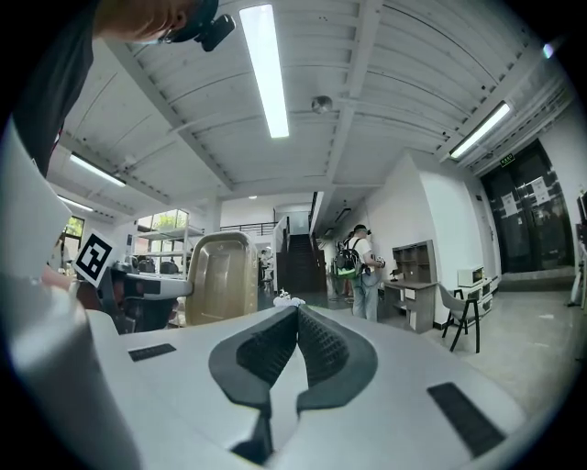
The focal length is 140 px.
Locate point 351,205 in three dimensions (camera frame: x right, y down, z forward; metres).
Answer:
(1.838, -1.044, 4.331)

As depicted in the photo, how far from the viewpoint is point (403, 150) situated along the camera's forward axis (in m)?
1.930

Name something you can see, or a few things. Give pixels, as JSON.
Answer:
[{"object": "container", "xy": [223, 274]}]

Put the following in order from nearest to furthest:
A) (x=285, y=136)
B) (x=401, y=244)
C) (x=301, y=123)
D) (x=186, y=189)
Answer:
(x=285, y=136) → (x=301, y=123) → (x=401, y=244) → (x=186, y=189)

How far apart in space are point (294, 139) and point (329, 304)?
10.443ft

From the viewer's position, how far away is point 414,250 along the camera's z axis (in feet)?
6.348

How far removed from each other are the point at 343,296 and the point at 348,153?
3.252m

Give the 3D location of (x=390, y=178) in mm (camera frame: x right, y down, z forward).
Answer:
(2023, -1252, 2519)

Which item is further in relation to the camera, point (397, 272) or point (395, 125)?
point (397, 272)

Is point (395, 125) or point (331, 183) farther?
point (331, 183)

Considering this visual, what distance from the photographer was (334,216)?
5179mm

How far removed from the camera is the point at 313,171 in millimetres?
2673

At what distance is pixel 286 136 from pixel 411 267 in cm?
279.9

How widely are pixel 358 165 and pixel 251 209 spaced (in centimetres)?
369.8

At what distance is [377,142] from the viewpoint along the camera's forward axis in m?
1.873

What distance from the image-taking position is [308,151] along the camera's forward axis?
2.141m

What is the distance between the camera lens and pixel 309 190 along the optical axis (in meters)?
2.934

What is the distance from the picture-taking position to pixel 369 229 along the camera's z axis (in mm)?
3644
